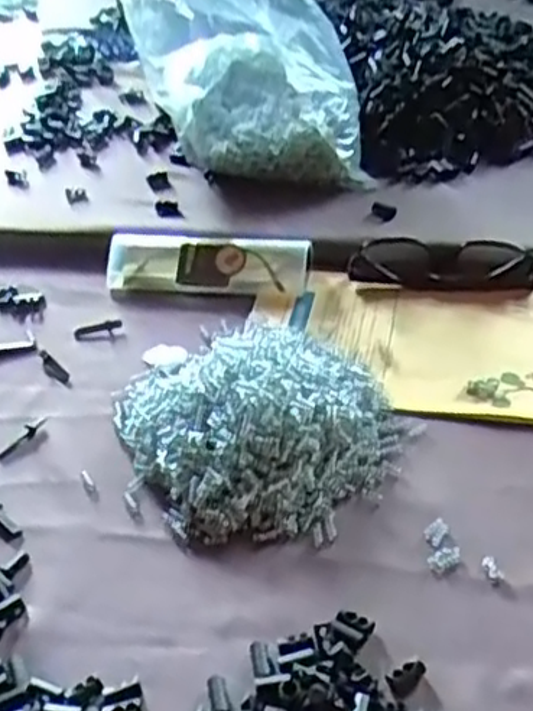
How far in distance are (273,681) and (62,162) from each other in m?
0.552

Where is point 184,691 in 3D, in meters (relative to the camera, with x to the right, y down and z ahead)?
(-0.039, 0.160, 0.407)

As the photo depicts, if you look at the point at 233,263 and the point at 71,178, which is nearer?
the point at 233,263

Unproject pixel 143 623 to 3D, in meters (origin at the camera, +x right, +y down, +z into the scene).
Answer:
(-0.063, 0.138, 0.441)

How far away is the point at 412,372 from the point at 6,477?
268 mm

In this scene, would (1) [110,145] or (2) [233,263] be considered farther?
(1) [110,145]

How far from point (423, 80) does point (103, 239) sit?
320 mm

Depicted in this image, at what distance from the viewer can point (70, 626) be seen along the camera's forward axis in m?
0.443

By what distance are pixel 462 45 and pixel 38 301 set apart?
45.0 centimetres

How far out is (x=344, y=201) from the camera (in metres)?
0.714

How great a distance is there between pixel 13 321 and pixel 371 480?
0.308 meters

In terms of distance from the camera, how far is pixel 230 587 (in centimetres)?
45.3

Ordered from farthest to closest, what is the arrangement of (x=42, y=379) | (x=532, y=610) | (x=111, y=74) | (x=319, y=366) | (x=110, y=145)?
(x=111, y=74)
(x=110, y=145)
(x=42, y=379)
(x=319, y=366)
(x=532, y=610)

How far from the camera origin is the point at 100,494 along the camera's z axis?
509 mm

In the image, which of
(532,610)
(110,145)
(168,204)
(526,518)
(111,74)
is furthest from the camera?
(111,74)

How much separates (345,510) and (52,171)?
46.6cm

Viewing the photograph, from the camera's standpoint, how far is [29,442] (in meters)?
0.549

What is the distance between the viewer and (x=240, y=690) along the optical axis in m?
0.402

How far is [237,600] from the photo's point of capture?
0.447 m

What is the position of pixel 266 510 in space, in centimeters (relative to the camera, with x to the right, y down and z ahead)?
(0.0, 8.6, 47.5)

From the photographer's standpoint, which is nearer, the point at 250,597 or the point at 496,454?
the point at 250,597

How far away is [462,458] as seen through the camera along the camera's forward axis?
1.659ft

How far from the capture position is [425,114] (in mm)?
764
